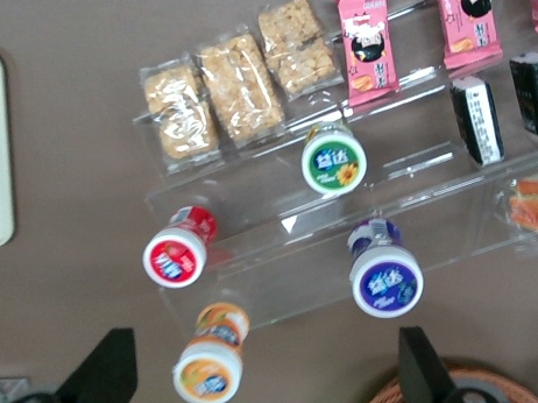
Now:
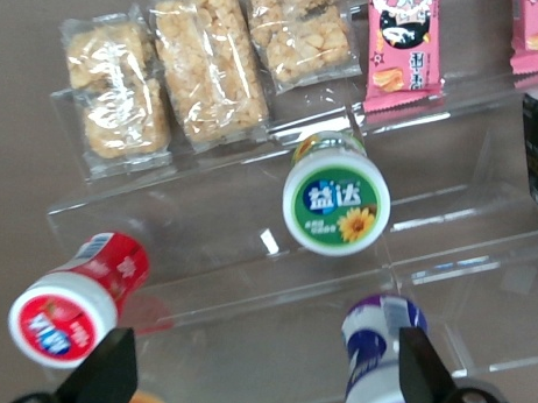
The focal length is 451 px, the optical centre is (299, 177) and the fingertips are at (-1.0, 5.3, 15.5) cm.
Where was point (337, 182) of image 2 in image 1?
[333, 150]
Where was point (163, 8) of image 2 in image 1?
[206, 53]
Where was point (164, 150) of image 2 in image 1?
[216, 149]
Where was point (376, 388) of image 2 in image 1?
[366, 257]
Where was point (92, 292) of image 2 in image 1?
[191, 237]
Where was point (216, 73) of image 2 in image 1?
[246, 92]
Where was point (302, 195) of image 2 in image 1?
[312, 160]
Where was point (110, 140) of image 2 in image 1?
[179, 146]
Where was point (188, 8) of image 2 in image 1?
[223, 51]
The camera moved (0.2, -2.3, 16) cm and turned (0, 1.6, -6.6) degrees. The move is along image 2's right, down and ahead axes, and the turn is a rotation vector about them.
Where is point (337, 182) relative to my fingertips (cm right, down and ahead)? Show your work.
Same point in image 1: (333, 150)
Lens distortion: small
With the camera's turn undone = (333, 150) rotated by (0, -1.6, 6.6) degrees = (323, 153)
Disparity in y = 153 - 182 = -29 px
Pixels from centre = 153 - 177 = -24 px
Depth = (focal length · move down - pixels from centre · move ahead) / disparity = (451 · (-2.3) - (-24) · 16) / (-29) = (-1037.3 - (-384)) / (-29) = -653.3 / (-29) = 22.5 cm
Right of the camera = (x - centre x) · depth / focal length = (337 - 299) · 22.5 / 451 = 1.9 cm
Down from the camera = (y - centre y) · depth / focal length = (182 - 177) · 22.5 / 451 = 0.2 cm
Offset = (right, down, depth) - fingertips = (1.9, 0.2, 22.5) - (-1.0, 5.3, 15.5) = (2.9, -5.1, 7.0) cm
Between the fingers? no
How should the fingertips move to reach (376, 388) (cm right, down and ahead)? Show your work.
Same point in image 1: (366, 257)
Lens distortion: small
With the camera's turn undone = (366, 257) rotated by (0, -1.6, 6.6) degrees = (344, 263)
Disparity in y = 263 - 388 = -125 px
Pixels from centre = 263 - 177 = 86 px
Depth = (focal length · move down - pixels from centre · move ahead) / disparity = (451 · (-2.3) - 86 · 16) / (-125) = (-1037.3 - 1376) / (-125) = -2413.3 / (-125) = 19.3 cm
Right of the camera = (x - centre x) · depth / focal length = (376 - 299) · 19.3 / 451 = 3.3 cm
Down from the camera = (y - centre y) · depth / focal length = (388 - 177) · 19.3 / 451 = 9.0 cm
Offset = (right, down, depth) - fingertips = (3.3, 9.0, 19.3) - (-1.0, 5.3, 15.5) = (4.3, 3.7, 3.8) cm
Between the fingers? no
